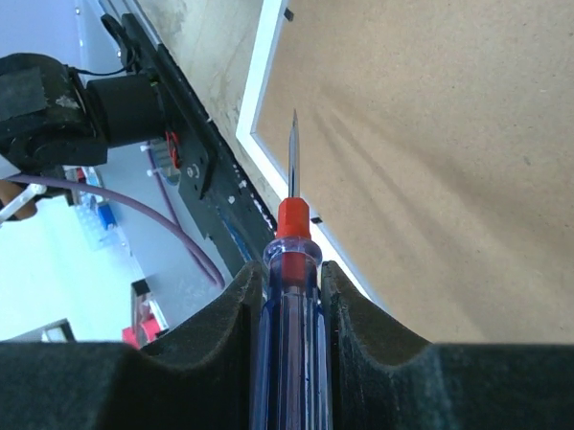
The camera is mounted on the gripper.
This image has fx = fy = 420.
Query: From where the camera is, is the spot at [522, 290] the more distant one compared to the spot at [138, 11]? Write 1 for yes and 0 for no.
Result: 0
Query: From the camera's point of view, which is nearer: the spot at [37, 293] or the spot at [68, 162]?
Result: the spot at [68, 162]
Query: Less than 200 mm between the lens and the spot at [281, 374]? Write 1 for yes and 0 for no.
Result: 1
Query: What's the z-distance of the spot at [241, 246] from the camera (mm)?
Result: 372 mm
